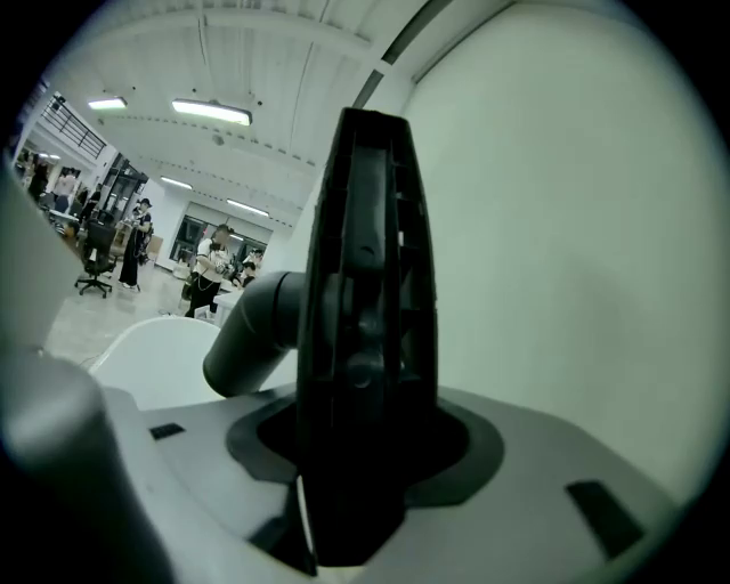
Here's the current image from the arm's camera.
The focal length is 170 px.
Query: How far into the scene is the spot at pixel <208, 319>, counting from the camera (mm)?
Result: 1295mm
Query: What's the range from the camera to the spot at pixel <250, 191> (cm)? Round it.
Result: 348cm
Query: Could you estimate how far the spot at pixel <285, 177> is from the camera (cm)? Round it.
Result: 275cm
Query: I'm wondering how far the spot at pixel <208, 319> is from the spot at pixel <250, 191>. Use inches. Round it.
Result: 150in
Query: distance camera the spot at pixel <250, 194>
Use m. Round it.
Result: 3.54m
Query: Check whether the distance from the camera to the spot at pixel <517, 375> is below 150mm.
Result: yes
